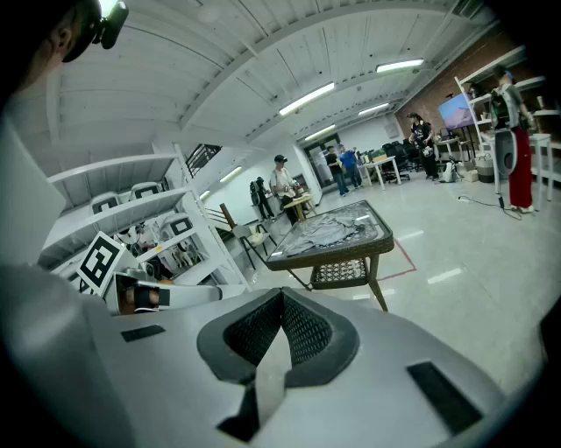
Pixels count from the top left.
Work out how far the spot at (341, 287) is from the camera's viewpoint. 74 cm
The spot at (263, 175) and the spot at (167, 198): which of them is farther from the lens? The spot at (263, 175)
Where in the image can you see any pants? (331, 230)
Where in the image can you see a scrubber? I don't see a scrubber.
